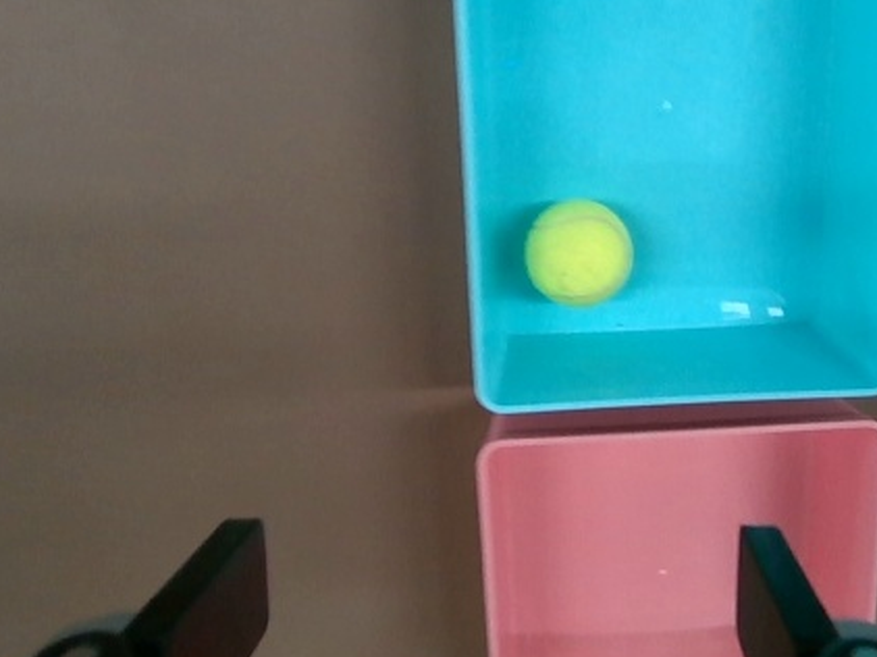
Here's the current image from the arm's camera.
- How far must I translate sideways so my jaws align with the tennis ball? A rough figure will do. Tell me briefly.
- Looks like 1 in to the right.
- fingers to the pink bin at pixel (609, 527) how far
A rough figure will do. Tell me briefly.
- Approximately 17 in.
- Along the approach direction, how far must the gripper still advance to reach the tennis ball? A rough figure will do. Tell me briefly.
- 12 in ahead.
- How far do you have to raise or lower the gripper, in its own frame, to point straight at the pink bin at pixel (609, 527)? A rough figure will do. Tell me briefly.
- It's 7 in down.
